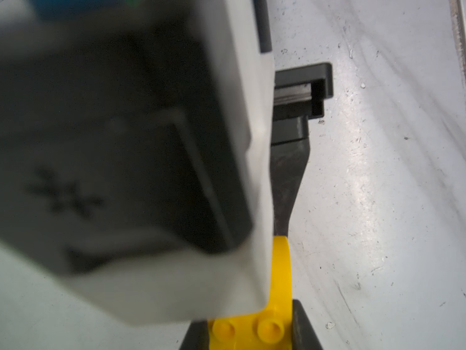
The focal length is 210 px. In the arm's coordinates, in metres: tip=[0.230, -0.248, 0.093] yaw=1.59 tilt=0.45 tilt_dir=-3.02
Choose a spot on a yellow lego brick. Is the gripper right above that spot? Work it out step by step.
Yellow lego brick: at (250, 340)
Going straight down, the gripper lands at: (256, 310)
Offset right in the image ≈ -0.001 m
Offset up in the image ≈ 0.003 m
Image right, in the arm's axes = (cos(yaw), sin(yaw)) = (cos(1.59), sin(1.59)) = (-0.019, 1.000)
Image up, in the arm's axes = (-sin(yaw), cos(yaw)) = (-1.000, -0.019)
Move = offset right × image right + offset up × image up = -0.001 × (-0.019, 1.000) + 0.003 × (-1.000, -0.019) = (-0.003, -0.001) m
New position = tip + move = (0.230, -0.248) + (-0.003, -0.001) = (0.227, -0.249) m
Length of the move = √((-0.003)² + (-0.001)²) = 0.003 m
Lined up (within 0.02 m)? 0.003 < 0.02, so yes
